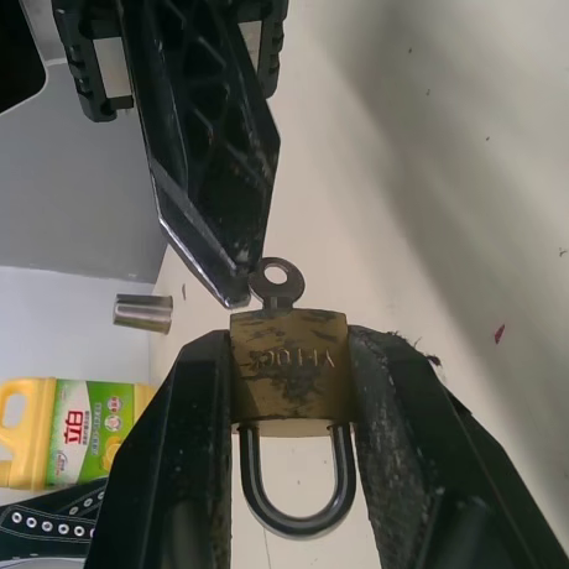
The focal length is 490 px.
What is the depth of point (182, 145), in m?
0.090
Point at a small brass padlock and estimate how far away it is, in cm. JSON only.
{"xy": [292, 384], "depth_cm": 8.9}
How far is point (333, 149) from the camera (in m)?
0.278
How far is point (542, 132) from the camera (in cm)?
14.7
